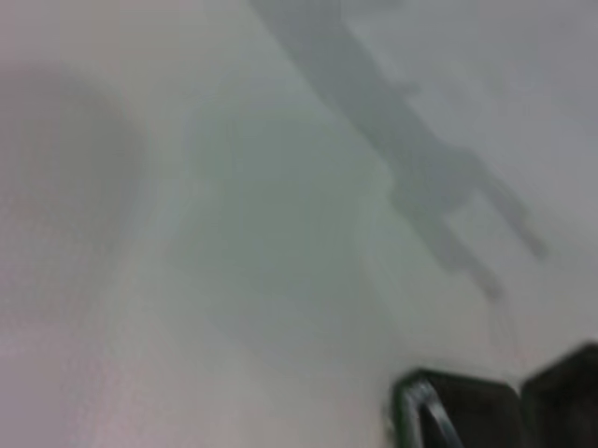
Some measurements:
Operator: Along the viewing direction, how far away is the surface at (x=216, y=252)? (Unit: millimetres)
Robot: 262 mm or so.
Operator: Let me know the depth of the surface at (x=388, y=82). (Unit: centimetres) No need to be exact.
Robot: Around 39 cm.
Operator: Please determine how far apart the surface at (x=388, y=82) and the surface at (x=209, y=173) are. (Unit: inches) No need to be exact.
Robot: ~7 in
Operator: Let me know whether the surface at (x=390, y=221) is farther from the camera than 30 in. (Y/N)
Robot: N
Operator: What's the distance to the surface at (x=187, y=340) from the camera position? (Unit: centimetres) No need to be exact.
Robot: The camera is 24 cm from the surface at (x=187, y=340).
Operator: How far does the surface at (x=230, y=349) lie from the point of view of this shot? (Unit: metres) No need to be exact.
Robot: 0.24 m, roughly.
